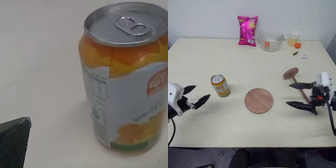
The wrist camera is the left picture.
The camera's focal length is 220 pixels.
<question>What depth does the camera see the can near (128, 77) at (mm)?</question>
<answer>129 mm</answer>
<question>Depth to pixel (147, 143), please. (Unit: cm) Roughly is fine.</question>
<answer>18 cm</answer>
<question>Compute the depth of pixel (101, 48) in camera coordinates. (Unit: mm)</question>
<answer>129 mm</answer>
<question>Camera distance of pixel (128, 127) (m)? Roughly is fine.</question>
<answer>0.16 m</answer>
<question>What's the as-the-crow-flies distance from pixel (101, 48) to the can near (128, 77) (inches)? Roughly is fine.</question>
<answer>1 in</answer>
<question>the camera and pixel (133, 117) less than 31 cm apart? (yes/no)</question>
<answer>Yes</answer>
